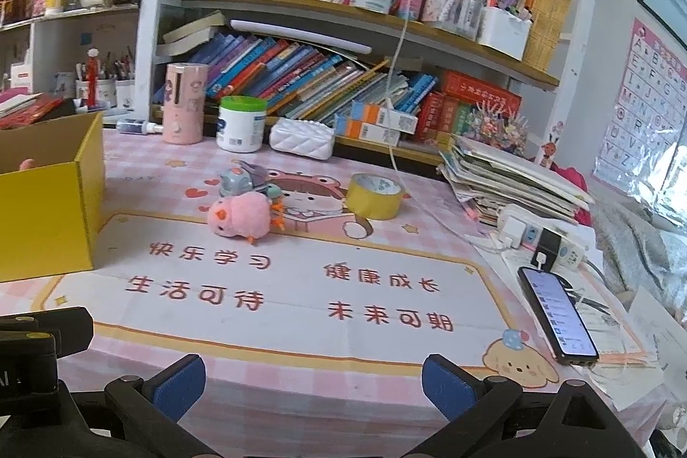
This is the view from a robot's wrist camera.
breadth of the yellow tape roll ... 0.085 m
the phone depth estimate ... 0.373 m
farther object (the power strip | the small grey toy) ... the power strip
shallower of the yellow tape roll and the pink plush chick ... the pink plush chick
Euclidean the pink plush chick at (240,217)–the power strip at (573,254) ... 0.526 m
